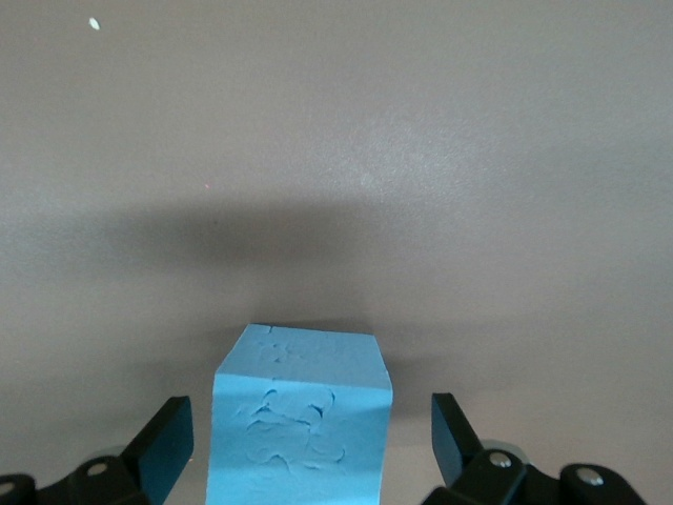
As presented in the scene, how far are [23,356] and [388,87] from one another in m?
0.209

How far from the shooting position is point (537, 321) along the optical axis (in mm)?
196

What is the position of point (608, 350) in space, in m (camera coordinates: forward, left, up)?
(0.199, -0.133, -0.048)

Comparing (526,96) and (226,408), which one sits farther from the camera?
(526,96)

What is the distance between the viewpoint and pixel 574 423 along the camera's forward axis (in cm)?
20.3

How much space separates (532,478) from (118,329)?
17.7cm

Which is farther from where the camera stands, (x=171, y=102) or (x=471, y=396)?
(x=471, y=396)

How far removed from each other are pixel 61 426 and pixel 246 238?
128mm

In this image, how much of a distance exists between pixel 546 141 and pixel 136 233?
7.58 inches

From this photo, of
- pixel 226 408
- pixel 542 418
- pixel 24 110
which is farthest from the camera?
pixel 542 418

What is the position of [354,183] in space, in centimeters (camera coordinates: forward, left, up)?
(18.5, -0.7, 3.2)

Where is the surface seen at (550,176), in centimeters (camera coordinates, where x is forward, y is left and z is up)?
(18.8, -9.8, 3.6)

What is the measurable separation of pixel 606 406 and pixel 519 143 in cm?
13.8

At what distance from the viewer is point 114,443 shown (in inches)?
7.70

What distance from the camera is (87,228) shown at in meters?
0.184

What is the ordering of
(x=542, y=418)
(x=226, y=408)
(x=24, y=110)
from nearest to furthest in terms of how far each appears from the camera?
(x=226, y=408) → (x=24, y=110) → (x=542, y=418)

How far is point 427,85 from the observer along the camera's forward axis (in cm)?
18.1

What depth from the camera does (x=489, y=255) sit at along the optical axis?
19.1cm

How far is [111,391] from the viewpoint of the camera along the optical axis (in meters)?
0.192

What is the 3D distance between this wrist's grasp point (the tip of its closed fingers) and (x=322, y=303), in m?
0.046

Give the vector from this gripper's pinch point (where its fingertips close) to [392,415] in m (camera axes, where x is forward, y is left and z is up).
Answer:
(0.035, -0.037, -0.019)

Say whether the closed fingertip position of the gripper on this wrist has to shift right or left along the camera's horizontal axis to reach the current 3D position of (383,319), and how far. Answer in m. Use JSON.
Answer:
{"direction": "right", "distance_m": 0.032}

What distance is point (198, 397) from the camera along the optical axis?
7.66 inches

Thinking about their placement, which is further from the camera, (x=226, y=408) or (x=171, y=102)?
(x=171, y=102)

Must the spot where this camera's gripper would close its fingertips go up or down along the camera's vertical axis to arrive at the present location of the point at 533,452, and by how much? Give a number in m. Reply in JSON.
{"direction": "down", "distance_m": 0.041}

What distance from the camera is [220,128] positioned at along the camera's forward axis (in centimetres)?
18.1
